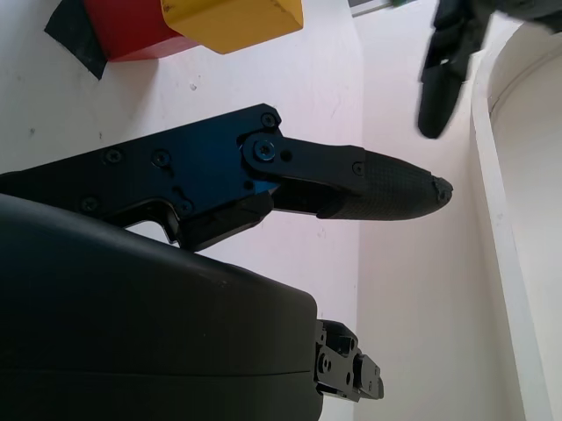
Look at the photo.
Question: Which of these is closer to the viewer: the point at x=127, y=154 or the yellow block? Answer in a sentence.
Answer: When the point at x=127, y=154 and the yellow block are compared by distance to the camera, the closer is the point at x=127, y=154.

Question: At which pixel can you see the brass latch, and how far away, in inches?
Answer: This image doesn't seem to have a brass latch in it.

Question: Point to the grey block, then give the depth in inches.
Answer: There isn't a grey block in this view.

